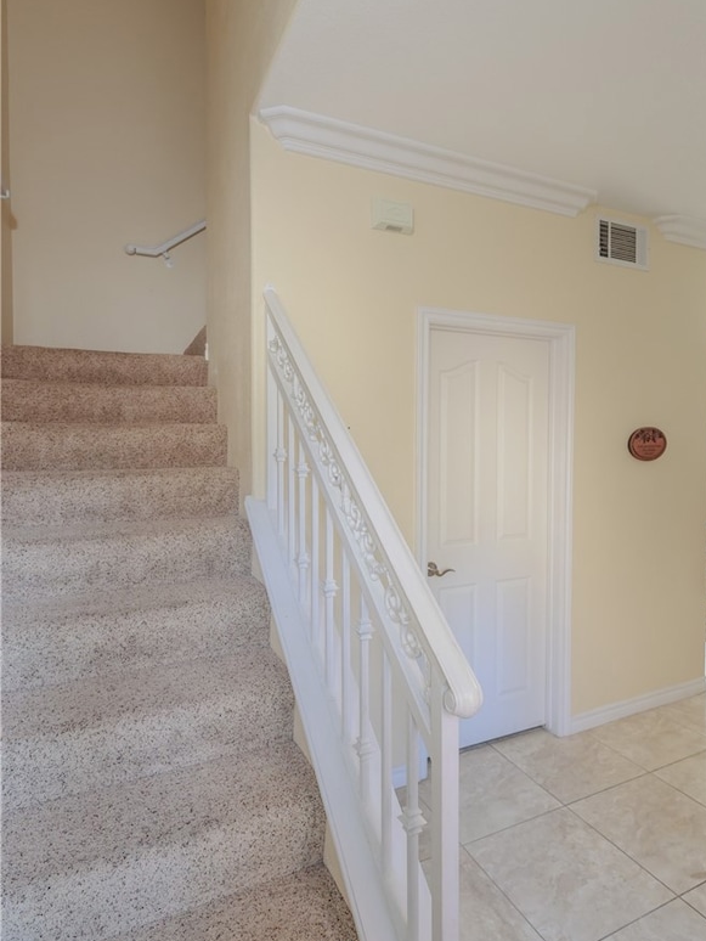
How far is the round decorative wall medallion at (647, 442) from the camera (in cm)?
306.4
